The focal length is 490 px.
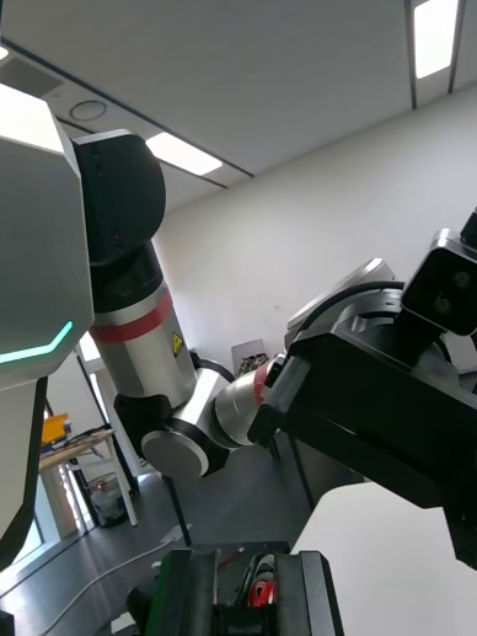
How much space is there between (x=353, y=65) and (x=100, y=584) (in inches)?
165.96

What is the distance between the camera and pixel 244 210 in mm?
5988

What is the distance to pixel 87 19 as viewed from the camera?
108.39 inches

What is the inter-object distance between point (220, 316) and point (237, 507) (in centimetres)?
313.2

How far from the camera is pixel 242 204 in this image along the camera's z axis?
5988 millimetres

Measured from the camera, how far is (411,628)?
59.0 centimetres

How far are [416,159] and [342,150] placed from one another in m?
0.817

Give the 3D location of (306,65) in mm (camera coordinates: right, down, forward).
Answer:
(534, -1971, 3794)

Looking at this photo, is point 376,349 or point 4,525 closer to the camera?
point 376,349

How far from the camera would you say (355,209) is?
5.360 metres

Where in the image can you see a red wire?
(262, 587)

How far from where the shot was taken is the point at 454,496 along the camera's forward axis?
0.768ft

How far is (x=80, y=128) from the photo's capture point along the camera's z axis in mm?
3913

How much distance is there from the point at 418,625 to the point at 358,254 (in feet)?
16.438

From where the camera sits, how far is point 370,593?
2.253 ft

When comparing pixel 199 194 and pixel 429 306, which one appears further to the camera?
pixel 199 194

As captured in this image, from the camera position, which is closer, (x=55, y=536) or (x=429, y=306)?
(x=429, y=306)

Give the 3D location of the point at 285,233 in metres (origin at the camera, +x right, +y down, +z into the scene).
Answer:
(0.561, -1.001, 5.734)
